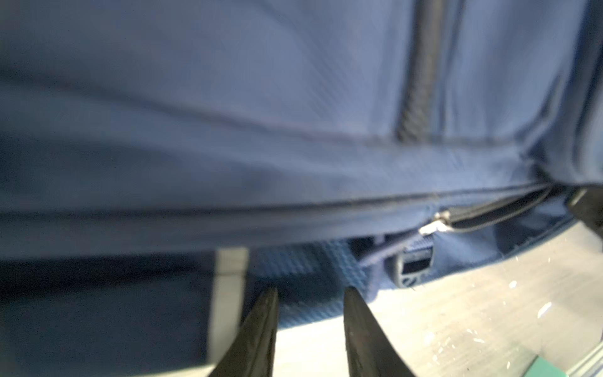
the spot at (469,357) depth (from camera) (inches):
8.9
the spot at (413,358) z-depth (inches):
7.4
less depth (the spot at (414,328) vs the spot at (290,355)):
spot at (290,355)
